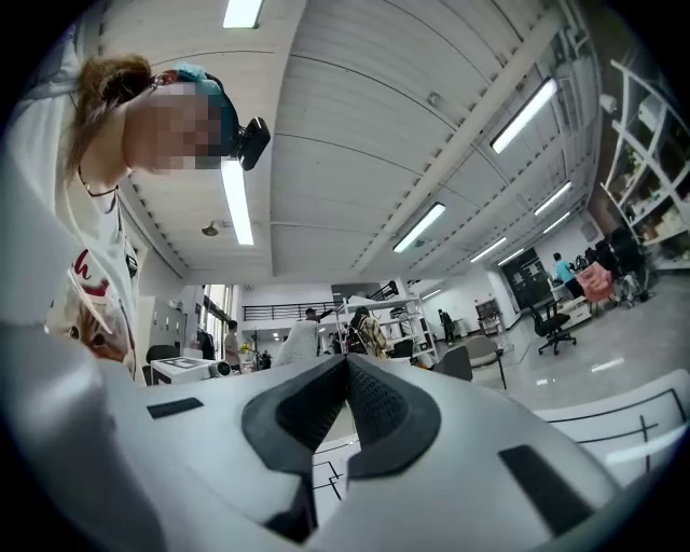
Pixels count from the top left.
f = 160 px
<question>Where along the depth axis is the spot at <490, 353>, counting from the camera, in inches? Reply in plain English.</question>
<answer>In camera coordinates, the spot at <490, 353> has a depth of 61 in.</answer>
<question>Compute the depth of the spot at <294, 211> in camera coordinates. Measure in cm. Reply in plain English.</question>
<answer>Along the camera's viewing axis, the spot at <294, 211> is 217 cm out.</answer>
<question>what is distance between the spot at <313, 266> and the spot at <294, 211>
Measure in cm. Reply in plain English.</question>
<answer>Taking depth into account, the spot at <313, 266> and the spot at <294, 211> are 167 cm apart.</answer>
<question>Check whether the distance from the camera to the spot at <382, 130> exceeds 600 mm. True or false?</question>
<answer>True.</answer>
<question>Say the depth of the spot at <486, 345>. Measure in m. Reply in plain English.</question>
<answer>Looking through the camera, the spot at <486, 345> is about 1.57 m away.</answer>
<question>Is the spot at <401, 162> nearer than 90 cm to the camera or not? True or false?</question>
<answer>False.</answer>
